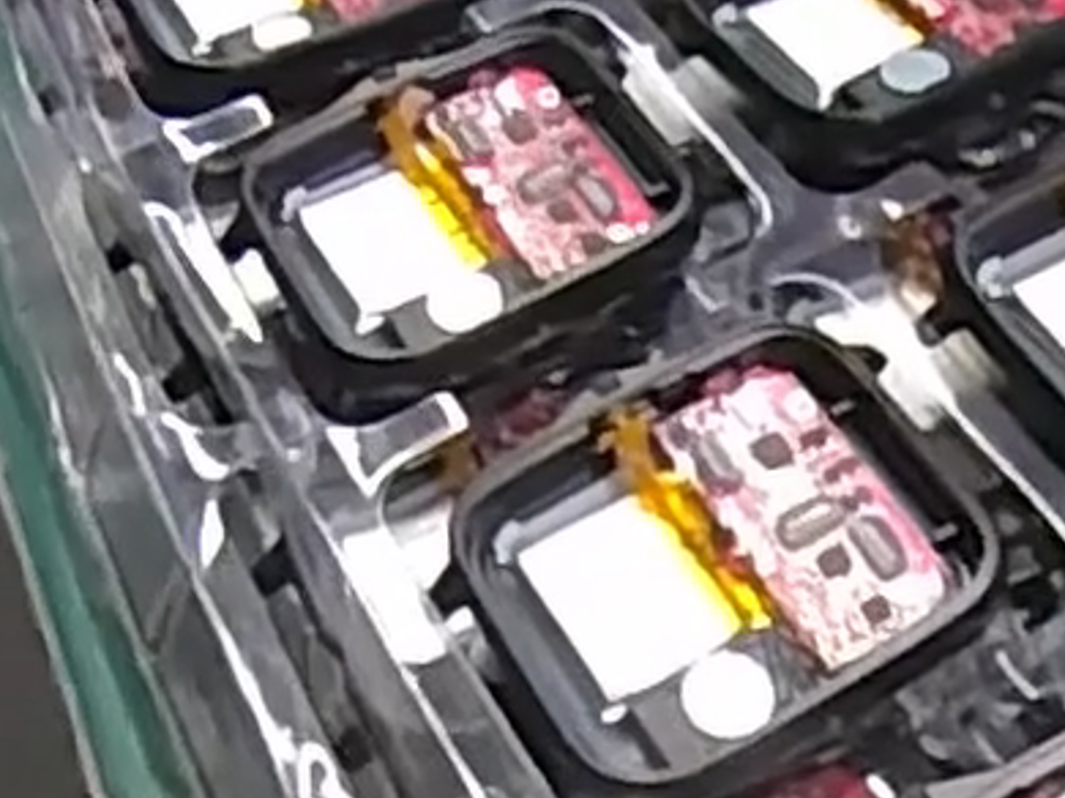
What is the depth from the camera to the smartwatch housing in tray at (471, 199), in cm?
21.0
